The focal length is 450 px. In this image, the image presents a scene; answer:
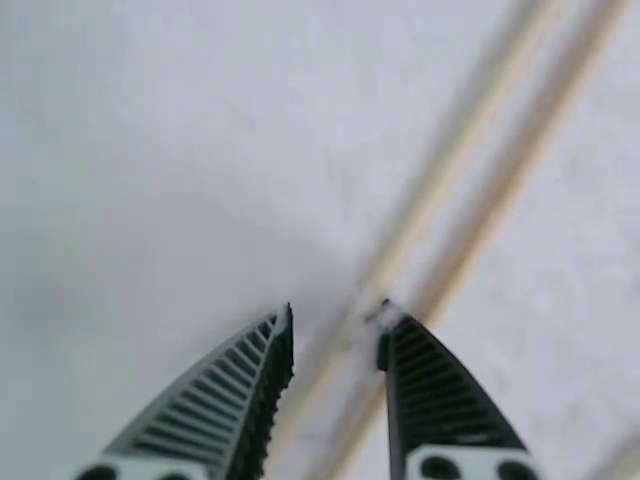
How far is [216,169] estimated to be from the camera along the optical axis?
0.385 feet

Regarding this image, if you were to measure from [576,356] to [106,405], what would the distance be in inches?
5.31

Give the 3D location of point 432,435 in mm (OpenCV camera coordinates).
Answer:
(21, 36, 84)

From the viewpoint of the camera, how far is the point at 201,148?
11.6cm

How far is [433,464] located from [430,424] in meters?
0.01

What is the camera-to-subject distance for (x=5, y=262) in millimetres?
125

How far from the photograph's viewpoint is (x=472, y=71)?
0.352 feet

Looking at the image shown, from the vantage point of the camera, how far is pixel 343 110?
0.364ft

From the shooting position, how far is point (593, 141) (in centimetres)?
11.0

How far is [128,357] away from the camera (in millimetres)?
131

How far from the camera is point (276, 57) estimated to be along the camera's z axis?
109 millimetres

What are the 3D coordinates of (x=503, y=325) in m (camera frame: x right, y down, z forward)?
(0.050, 0.023, 0.123)

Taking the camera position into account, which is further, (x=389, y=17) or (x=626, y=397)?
(x=626, y=397)

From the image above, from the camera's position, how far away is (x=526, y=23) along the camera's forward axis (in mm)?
105

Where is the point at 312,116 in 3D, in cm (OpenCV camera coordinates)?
(-0.2, -3.1, 11.2)

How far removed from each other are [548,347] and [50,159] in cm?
14.2

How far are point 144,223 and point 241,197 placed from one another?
28 mm

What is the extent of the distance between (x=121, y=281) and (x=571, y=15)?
0.13 m

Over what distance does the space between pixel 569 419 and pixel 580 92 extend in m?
0.09
